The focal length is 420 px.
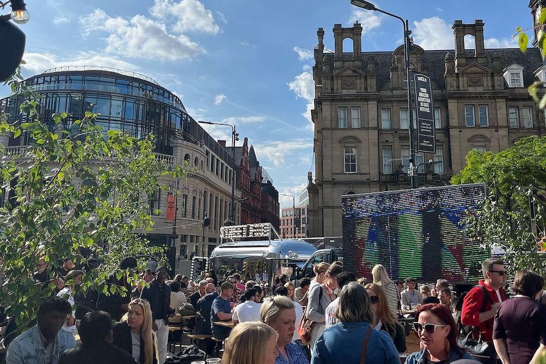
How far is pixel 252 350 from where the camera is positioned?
2.86 m

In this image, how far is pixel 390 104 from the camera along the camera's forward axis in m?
40.2

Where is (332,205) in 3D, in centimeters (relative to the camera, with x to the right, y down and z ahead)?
(533, 212, 3797)

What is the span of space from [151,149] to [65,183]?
404 centimetres

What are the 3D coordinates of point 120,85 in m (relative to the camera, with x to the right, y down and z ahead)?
(-16.13, -10.18, 44.72)

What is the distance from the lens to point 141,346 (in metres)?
5.10

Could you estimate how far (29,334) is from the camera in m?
3.98

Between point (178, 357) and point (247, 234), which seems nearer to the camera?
point (178, 357)

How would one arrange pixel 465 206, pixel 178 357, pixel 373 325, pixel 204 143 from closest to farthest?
pixel 373 325 → pixel 178 357 → pixel 465 206 → pixel 204 143

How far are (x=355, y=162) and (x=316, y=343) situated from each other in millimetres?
36273

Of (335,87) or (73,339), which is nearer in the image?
(73,339)

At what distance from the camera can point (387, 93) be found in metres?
40.3

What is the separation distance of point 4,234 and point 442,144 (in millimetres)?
40000

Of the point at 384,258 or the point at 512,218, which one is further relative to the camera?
the point at 384,258

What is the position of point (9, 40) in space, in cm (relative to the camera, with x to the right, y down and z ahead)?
(-291, -157, 468)

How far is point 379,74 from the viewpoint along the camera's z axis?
43781 millimetres

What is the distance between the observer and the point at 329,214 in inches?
1494

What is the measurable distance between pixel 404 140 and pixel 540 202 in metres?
31.5

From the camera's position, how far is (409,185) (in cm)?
3806

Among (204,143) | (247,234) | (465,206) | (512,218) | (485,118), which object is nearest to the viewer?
(512,218)

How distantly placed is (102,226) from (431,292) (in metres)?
8.96

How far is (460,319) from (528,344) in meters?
1.47

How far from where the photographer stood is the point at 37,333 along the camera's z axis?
401 cm
